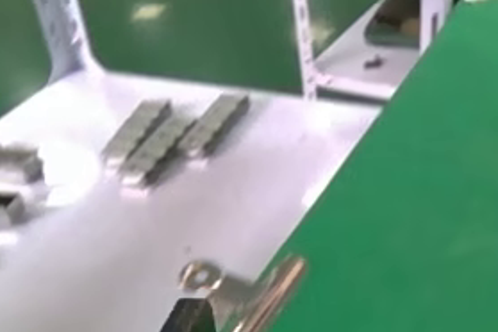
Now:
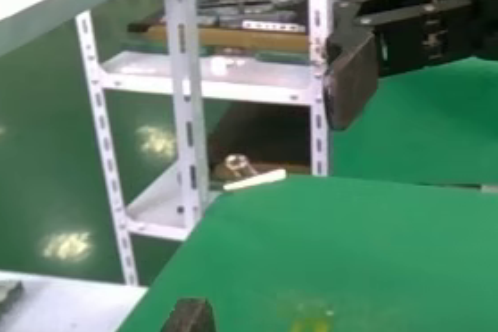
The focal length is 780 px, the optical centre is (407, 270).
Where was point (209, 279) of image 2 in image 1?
[460, 83]
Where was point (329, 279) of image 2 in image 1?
out of view
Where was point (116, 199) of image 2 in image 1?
[306, 50]
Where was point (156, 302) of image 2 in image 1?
[411, 97]
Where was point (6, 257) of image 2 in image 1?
hidden
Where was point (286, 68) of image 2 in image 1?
out of view
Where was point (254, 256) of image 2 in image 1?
out of view
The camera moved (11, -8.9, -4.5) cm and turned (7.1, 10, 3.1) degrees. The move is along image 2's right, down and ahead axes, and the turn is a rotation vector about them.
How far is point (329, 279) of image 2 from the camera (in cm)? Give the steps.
In image 1: out of view, so can't triangulate
Depth ≈ 73.7 cm
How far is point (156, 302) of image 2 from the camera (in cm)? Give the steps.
In image 1: (411, 97)
Lens distortion: small
Without the rotation = (411, 97) rotated by (-7.1, -10, -3.1) degrees = (268, 198)
Parallax in x = 268 - 156 = 112 px
Pixels from centre = 268 - 407 = -139 px
Depth = (focal length × move right - pixels from centre × move ahead) / parallax = (780 × 11 - (-139) × (-4.5)) / 112 = (8580 - 625.5) / 112 = 7954.5 / 112 = 71.0 cm
